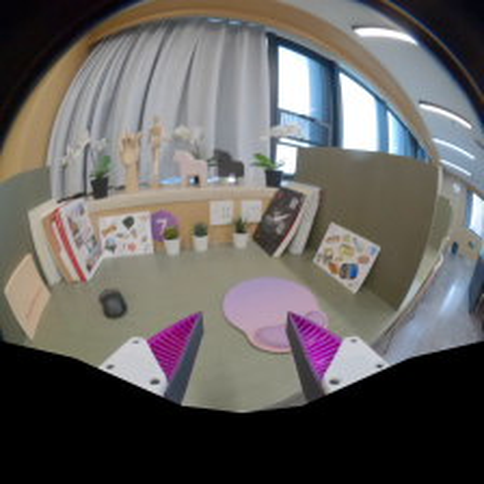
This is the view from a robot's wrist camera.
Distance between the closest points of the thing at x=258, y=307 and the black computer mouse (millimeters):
232
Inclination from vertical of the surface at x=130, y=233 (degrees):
9
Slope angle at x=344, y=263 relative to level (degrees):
69
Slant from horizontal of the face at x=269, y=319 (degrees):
4
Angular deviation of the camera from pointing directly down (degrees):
66
